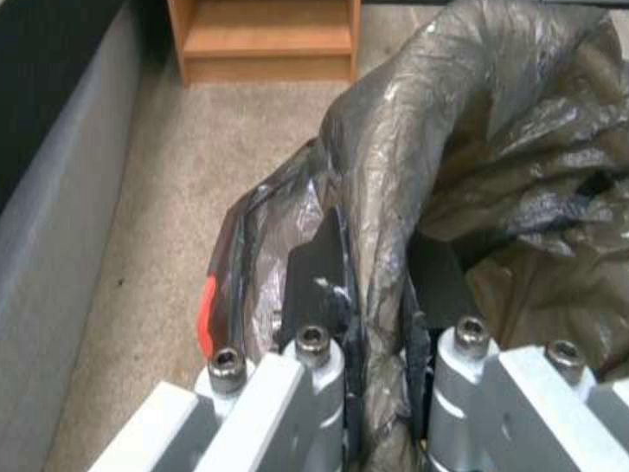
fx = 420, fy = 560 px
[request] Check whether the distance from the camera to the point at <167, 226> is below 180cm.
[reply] yes
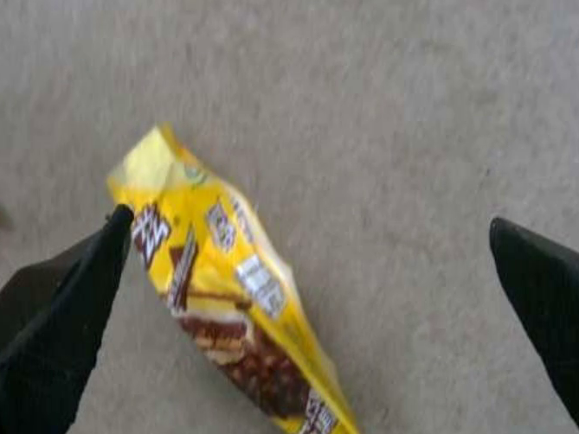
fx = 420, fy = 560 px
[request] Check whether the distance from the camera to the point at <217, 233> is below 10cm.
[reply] no
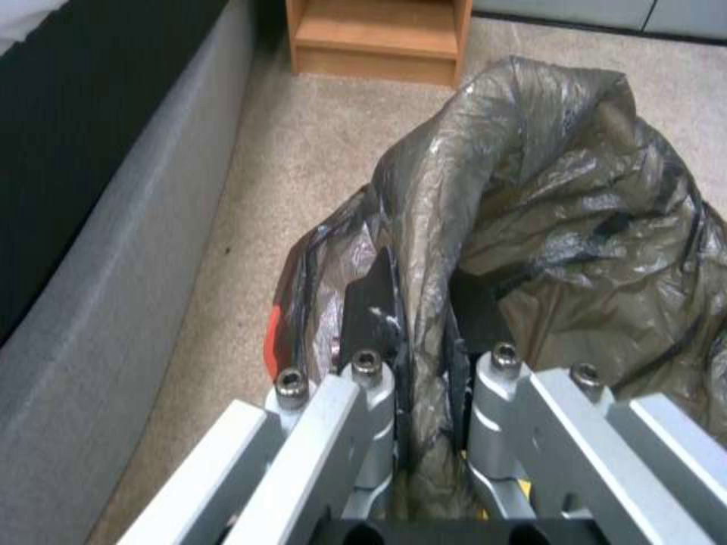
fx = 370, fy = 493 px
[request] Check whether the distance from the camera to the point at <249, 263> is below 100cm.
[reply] yes
